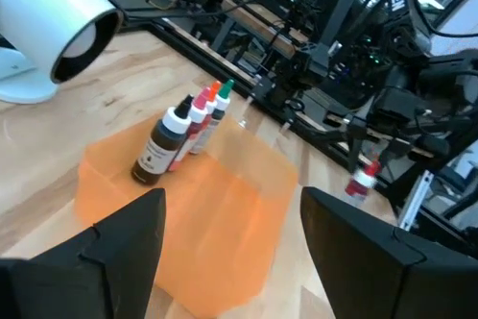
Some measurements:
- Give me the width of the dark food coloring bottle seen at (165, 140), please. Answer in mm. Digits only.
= 33
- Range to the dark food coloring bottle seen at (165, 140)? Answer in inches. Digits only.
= 13.1
